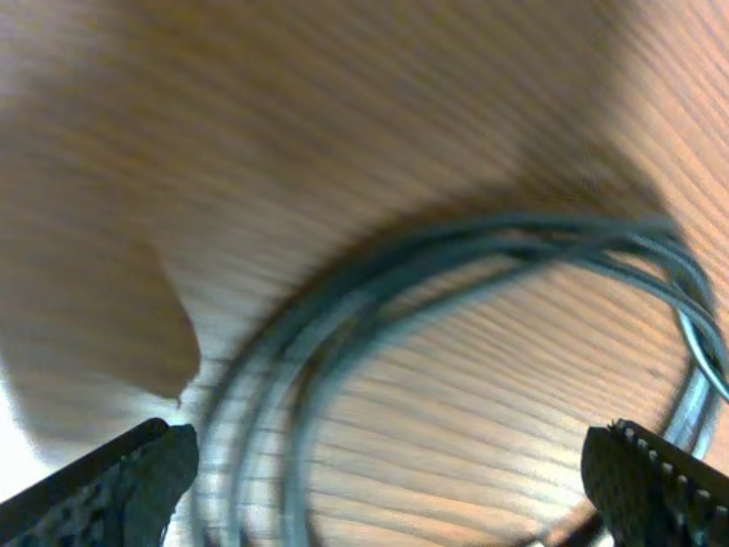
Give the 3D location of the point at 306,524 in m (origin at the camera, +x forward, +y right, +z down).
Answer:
(0.134, -0.016, 0.068)

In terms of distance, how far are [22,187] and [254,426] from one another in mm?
67

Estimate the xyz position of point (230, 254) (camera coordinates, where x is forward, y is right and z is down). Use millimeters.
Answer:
(98, -26, -4)

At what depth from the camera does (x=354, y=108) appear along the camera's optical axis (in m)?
0.094

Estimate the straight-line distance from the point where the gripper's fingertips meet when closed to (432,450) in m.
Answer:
0.049

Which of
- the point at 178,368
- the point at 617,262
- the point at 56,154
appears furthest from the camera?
the point at 617,262

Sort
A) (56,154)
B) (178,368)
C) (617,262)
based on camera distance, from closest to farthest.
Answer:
1. (56,154)
2. (178,368)
3. (617,262)

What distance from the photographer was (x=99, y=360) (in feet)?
0.323

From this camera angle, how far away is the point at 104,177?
0.086 m

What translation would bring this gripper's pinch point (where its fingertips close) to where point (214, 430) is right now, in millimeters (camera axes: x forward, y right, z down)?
(18, -38, 2)

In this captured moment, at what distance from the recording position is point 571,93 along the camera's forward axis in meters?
0.108

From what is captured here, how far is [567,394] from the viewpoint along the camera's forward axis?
149 millimetres

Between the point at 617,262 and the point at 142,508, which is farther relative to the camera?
the point at 617,262

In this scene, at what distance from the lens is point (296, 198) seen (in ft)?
0.321

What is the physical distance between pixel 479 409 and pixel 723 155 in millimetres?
98

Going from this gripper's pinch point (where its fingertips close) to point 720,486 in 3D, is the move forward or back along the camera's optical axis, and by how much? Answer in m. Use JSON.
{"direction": "back", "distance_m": 0.030}

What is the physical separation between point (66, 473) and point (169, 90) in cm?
6.1

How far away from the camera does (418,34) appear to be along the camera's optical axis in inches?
3.64

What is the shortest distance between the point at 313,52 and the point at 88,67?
3.6 centimetres

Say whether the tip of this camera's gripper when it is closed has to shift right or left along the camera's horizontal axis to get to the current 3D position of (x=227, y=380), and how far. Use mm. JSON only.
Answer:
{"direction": "left", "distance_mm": 34}

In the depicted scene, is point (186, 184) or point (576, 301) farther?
point (576, 301)

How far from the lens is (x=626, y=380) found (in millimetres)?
156

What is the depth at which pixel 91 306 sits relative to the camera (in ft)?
0.308

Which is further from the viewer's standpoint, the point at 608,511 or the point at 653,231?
the point at 653,231

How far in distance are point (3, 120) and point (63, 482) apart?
0.055 metres

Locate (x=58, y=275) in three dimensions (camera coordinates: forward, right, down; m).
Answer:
(0.090, -0.054, 0.000)

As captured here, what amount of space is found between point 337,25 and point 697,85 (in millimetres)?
93
